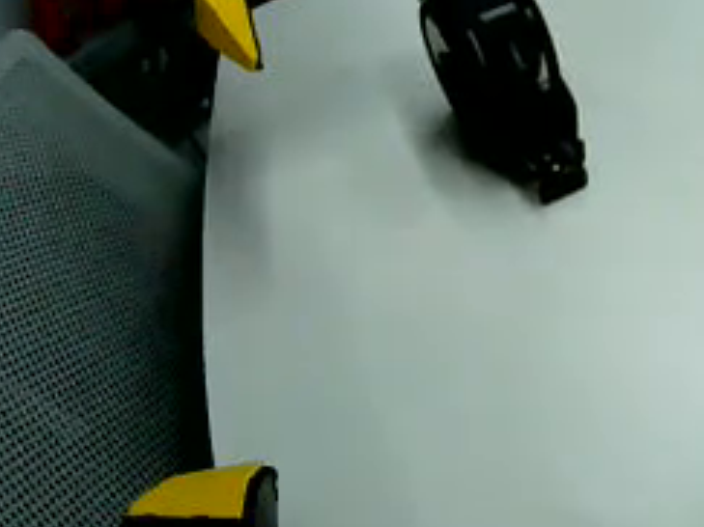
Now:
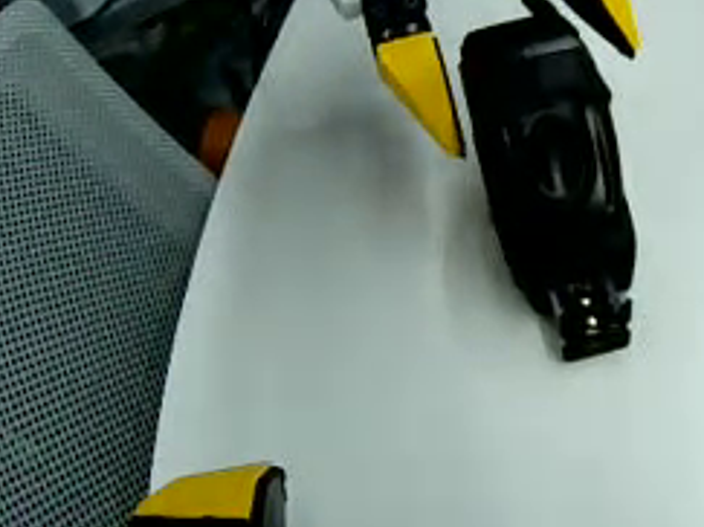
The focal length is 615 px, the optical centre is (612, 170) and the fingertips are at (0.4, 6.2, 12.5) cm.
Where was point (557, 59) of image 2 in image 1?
out of view
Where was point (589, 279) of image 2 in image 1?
[546, 150]
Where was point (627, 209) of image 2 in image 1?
[565, 87]
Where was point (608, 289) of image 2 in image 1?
[562, 147]
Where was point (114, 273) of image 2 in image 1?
[126, 255]
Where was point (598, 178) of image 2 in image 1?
[542, 61]
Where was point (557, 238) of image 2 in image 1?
[520, 121]
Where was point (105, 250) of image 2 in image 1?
[116, 236]
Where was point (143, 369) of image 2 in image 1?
[162, 335]
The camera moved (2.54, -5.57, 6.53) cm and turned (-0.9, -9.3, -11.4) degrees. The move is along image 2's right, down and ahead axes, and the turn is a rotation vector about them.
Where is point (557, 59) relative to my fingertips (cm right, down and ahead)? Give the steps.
Same point in image 1: out of view, so can't triangulate
Depth ≈ 19.2 cm
Right of the camera = (x - centre x) × depth / focal length = (557 - 612) × 19.2 / 615 = -1.7 cm
Down from the camera = (y - centre y) × depth / focal length = (59 - 170) × 19.2 / 615 = -3.5 cm
From the fingertips = (right, down, depth) - fingertips = (-1.7, -3.5, 19.2) - (0.4, 6.2, 12.5) = (-2.1, -9.7, 6.7) cm
Between the fingers? no
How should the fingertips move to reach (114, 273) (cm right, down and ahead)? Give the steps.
Same point in image 1: (126, 255)
Lens distortion: too large to triangulate
Depth ≈ 22.2 cm
Right of the camera ≈ -24.1 cm
Down from the camera ≈ 5.0 cm
From the fingertips = (right, down, depth) - fingertips = (-24.1, 5.0, 22.2) - (0.4, 6.2, 12.5) = (-24.5, -1.2, 9.7) cm
Between the fingers? no
